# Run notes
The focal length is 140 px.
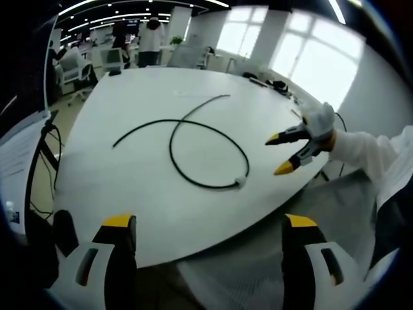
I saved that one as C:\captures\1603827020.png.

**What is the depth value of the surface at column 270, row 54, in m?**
2.076 m

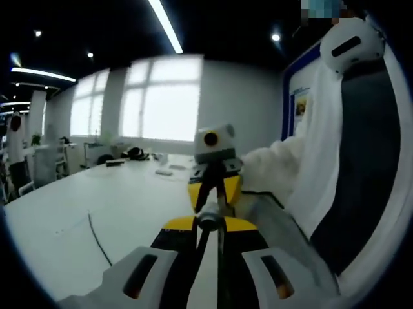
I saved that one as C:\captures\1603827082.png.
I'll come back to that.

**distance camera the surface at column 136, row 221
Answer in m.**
0.470 m

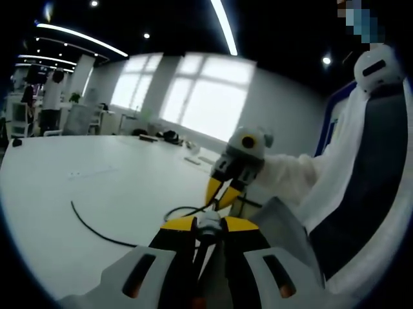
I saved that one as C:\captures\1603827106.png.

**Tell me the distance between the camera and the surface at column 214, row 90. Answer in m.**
2.429 m

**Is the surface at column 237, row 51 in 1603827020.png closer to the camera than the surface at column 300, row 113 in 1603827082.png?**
no

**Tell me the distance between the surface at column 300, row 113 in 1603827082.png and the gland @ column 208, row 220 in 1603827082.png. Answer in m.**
2.133 m

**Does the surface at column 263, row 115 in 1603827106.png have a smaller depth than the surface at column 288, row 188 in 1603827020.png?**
no

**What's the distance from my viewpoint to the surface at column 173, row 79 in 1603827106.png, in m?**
2.629 m

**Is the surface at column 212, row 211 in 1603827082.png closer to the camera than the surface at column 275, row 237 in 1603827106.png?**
yes

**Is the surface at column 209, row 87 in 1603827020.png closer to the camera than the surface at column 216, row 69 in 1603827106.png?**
yes

